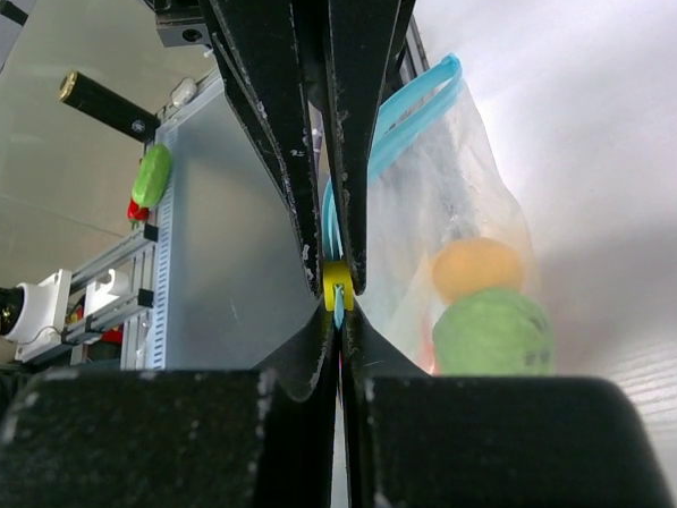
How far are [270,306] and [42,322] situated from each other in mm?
543

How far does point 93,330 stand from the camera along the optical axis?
778 millimetres

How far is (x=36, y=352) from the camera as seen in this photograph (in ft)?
2.70

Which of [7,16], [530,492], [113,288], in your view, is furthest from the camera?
[113,288]

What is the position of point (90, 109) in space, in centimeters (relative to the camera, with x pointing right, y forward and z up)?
(-44.4, 78.7, 25.9)

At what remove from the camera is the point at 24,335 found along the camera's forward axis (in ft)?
2.64

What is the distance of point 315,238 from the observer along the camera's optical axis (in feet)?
0.46

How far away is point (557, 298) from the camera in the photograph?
36.7 centimetres

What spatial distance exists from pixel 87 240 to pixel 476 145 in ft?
4.50

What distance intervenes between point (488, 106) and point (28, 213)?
1.37 meters

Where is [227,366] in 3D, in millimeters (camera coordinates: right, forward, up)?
(-142, 567, -144)

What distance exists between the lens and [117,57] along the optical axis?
1145 millimetres

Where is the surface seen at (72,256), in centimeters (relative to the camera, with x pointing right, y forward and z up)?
(-86.0, 142.2, -0.9)

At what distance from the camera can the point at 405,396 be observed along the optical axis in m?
0.03

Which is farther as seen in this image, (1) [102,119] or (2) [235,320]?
(1) [102,119]

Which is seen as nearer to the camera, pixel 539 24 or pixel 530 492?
pixel 530 492

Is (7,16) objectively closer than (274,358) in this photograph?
No

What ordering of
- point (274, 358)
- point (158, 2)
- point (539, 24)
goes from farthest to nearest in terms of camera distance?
point (539, 24) > point (158, 2) > point (274, 358)

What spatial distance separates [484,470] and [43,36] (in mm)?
1377

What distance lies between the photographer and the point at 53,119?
120.7cm

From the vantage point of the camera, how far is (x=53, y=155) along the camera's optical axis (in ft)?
4.15

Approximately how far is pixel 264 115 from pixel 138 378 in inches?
3.79

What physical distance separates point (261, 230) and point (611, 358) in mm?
436
